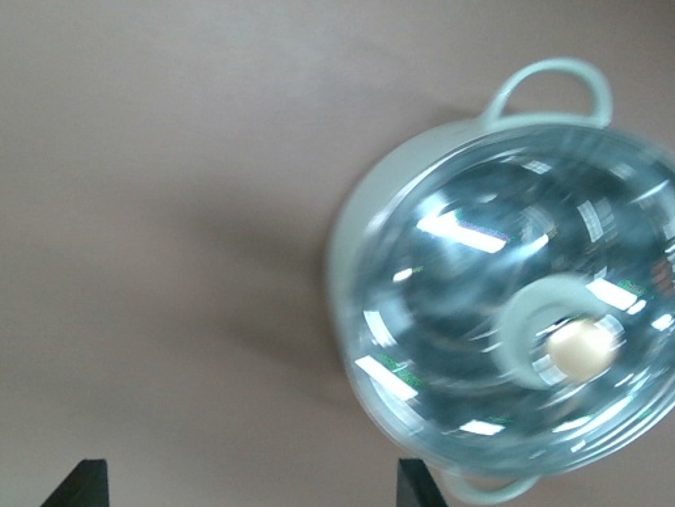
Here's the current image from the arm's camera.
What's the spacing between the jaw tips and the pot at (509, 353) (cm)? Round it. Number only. 19
